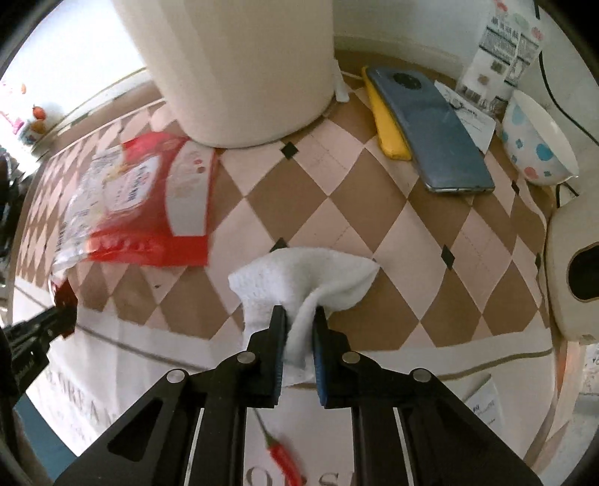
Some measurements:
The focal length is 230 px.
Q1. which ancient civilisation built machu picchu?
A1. the inca built machu picchu in the 15th century.

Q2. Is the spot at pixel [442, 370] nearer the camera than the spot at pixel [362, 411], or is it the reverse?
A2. spot at pixel [362, 411]

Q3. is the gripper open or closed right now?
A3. it's mostly closed, with its jaws pinched around a white cloth or tissue.

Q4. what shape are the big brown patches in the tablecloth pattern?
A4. they're diamond shaped.

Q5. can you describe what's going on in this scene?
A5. a black gripper is reaching over a table covered with a patterned brown and cream cloth. around it are a red and clear plastic packet, a big pale container, a phone lying by something yellow, and a small white cup with coloured spots. there's also a red chilli shape near the bottom edge.

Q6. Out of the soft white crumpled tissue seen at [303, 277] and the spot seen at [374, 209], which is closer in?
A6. soft white crumpled tissue

